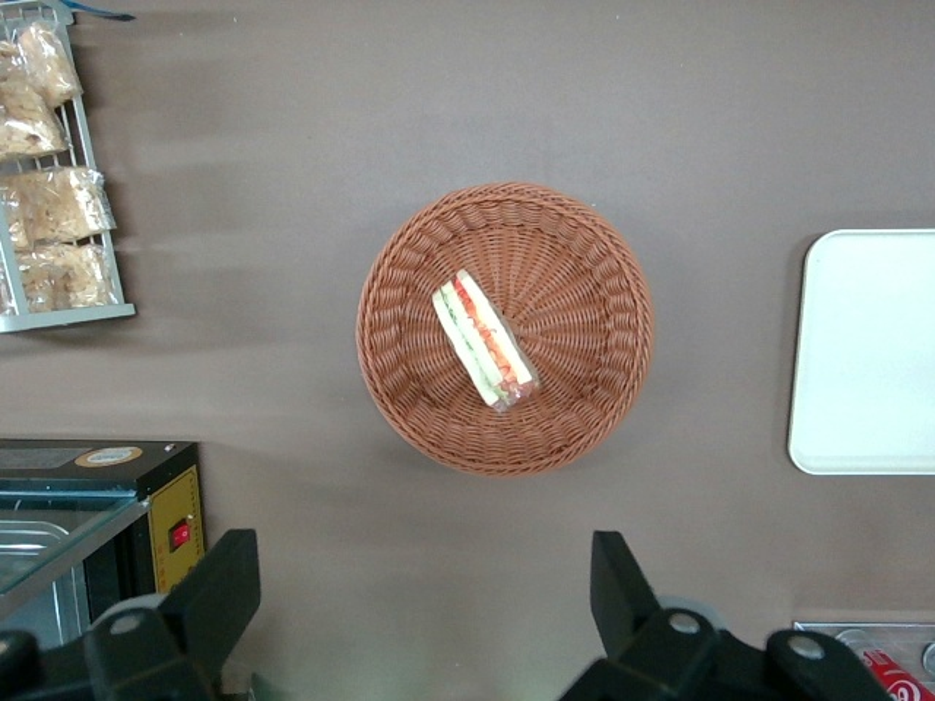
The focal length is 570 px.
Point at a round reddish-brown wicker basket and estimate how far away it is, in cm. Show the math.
Position in the image: (585, 250)
Endpoints: (357, 329), (652, 329)
Size in the image = 652 - 357 = 295 px
Physical size ≈ 29.0 cm
Distance from the camera = focal length · physical size / size in the image = 570 · 29.0 / 295 = 56.0 cm
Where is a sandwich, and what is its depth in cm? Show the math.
Position in the image: (484, 343)
Endpoints: (457, 354), (505, 326)
Size in the image = √((505 - 457)² + (354 - 326)²) = 56 px
Physical size ≈ 5.1 cm
Distance from the camera = focal length · physical size / size in the image = 570 · 5.1 / 56 = 51.9 cm
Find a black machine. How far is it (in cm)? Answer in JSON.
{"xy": [132, 495], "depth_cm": 53.3}
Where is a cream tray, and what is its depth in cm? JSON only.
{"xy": [869, 351], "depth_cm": 60.5}
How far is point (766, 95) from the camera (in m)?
0.567
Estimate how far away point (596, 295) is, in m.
0.591
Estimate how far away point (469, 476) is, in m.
0.647
